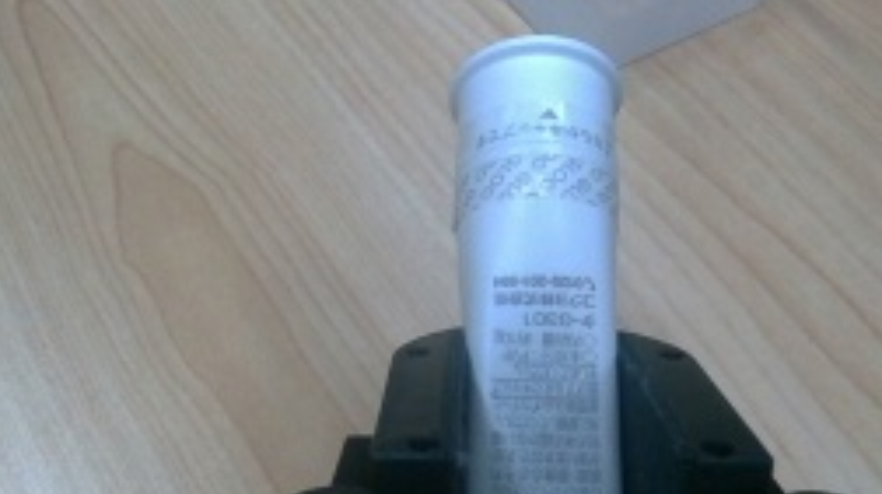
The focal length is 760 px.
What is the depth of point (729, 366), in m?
0.174
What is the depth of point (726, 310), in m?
0.180
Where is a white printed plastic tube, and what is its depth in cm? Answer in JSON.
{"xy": [537, 92], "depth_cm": 11.1}
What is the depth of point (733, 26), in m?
0.223
